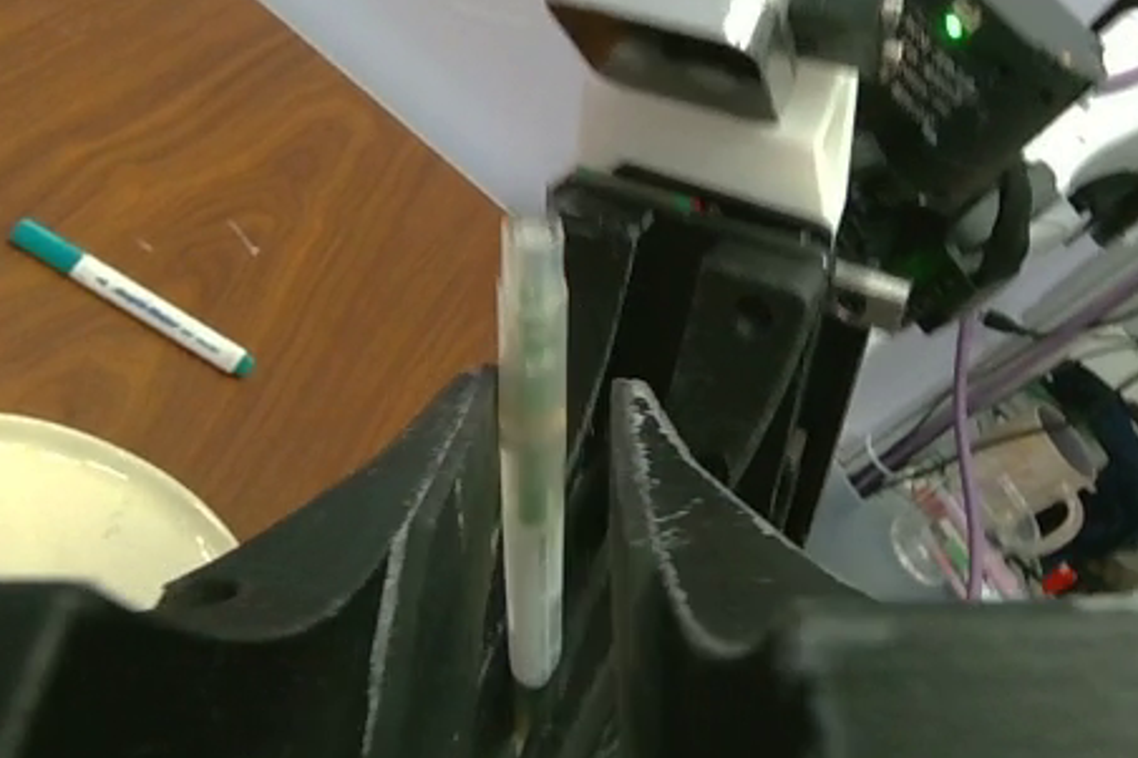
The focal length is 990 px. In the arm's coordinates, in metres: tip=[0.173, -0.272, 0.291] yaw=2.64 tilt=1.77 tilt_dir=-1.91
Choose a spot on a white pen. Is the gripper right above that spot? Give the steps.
White pen: at (31, 237)
Where the gripper would land: below the picture
Error right in the picture ≈ -0.105 m
Error up in the picture ≈ 0.262 m
Picture right, in the arm's axes = (cos(yaw), sin(yaw)) = (cos(2.64), sin(2.64)) = (-0.877, 0.481)
Picture up, in the arm's axes = (-sin(yaw), cos(yaw)) = (-0.481, -0.877)
Move = error right × picture right + error up × picture up = -0.105 × (-0.877, 0.481) + 0.262 × (-0.481, -0.877) = (-0.034, -0.280) m
Target = tip + move = (0.173, -0.272) + (-0.034, -0.280) = (0.139, -0.552) m
Distance to move = √((-0.034)² + (-0.280)²) = 0.282 m
Lined up (within 0.02 m)? 0.282 ≥ 0.02, so no
